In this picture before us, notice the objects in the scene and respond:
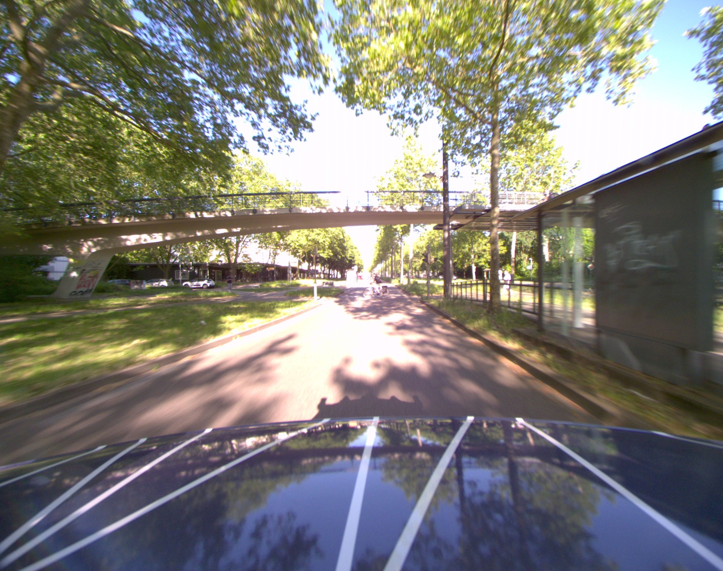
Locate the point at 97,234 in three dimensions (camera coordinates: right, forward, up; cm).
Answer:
(-1593, 1774, 311)

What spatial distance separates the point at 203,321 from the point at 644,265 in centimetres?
1117

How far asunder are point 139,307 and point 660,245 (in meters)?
18.7

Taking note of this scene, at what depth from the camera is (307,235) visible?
5557cm

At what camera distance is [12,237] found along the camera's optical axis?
17482mm

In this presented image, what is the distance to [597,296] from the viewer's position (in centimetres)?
358

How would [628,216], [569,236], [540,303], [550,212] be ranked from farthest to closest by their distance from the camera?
[540,303] > [550,212] > [569,236] > [628,216]

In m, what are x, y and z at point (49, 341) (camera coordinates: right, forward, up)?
(-7.83, 7.52, -1.39)

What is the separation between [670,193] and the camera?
2565 millimetres

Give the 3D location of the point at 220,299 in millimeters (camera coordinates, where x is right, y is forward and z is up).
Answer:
(-9813, 20141, -964)

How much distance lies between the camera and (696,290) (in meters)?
2.42

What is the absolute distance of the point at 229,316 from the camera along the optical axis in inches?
436

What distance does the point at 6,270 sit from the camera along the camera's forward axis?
15.3m

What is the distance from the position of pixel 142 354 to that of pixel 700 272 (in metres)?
8.45

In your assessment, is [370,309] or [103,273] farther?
[103,273]

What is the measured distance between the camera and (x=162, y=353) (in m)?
6.06

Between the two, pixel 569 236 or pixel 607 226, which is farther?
pixel 569 236

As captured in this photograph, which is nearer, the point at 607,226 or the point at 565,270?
the point at 607,226

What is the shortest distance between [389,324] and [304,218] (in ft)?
36.5

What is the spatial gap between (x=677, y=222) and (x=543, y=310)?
2.63m

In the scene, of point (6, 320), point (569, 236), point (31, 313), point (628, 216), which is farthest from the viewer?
point (31, 313)

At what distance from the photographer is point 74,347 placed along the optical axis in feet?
22.8

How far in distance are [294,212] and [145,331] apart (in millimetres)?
10269
